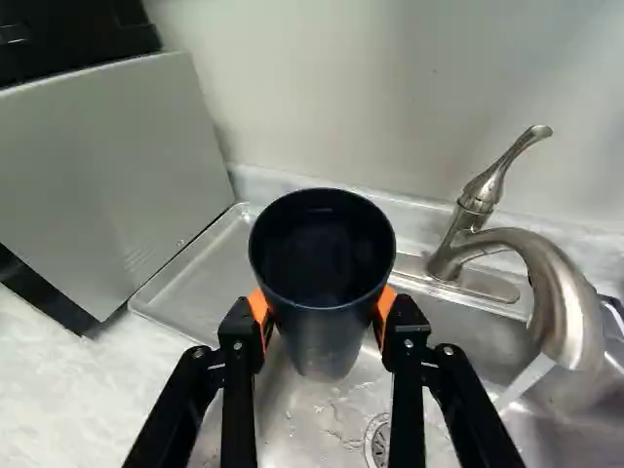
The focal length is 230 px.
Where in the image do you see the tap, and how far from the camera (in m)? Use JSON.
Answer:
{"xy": [548, 265], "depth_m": 0.197}

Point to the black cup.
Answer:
(328, 342)

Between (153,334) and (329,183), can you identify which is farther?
(329,183)

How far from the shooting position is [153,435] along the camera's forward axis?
0.08 metres

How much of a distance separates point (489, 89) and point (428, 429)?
0.59 m

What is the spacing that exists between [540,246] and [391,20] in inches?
13.59

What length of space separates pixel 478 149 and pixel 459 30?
17.0cm

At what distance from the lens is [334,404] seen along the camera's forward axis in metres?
0.47

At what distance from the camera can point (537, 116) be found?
0.33 metres

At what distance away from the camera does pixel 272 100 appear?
448mm

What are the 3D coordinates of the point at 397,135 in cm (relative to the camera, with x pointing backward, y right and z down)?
(-41.0, 13.5, -19.2)

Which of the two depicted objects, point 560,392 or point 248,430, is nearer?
point 248,430

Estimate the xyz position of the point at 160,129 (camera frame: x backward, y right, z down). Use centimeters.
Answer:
(-35.9, -25.0, -17.9)

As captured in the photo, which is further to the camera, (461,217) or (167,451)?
(461,217)

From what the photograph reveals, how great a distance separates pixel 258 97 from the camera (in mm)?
452

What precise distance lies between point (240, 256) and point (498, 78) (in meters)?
0.52

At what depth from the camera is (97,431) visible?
0.27 m

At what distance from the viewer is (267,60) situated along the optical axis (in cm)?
40.4

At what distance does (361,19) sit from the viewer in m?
0.33
